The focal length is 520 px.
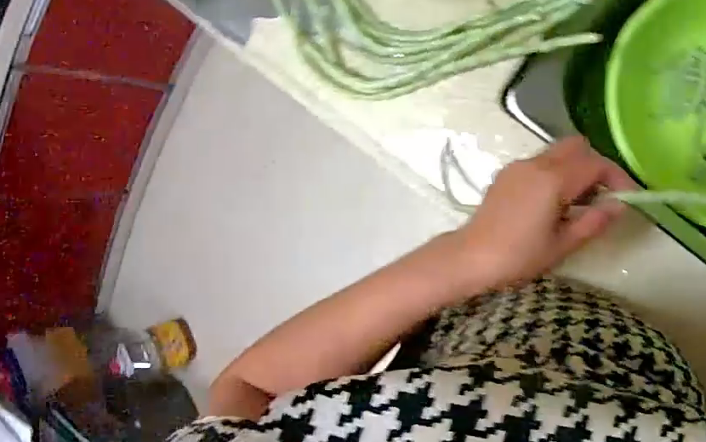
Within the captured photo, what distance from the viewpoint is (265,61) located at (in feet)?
2.018

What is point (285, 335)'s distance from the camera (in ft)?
1.193

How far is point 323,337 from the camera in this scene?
1.145 ft

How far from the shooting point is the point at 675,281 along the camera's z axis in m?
0.417

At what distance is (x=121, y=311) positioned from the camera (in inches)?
73.47

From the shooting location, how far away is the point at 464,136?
1.644 feet

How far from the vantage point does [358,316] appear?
0.343 metres
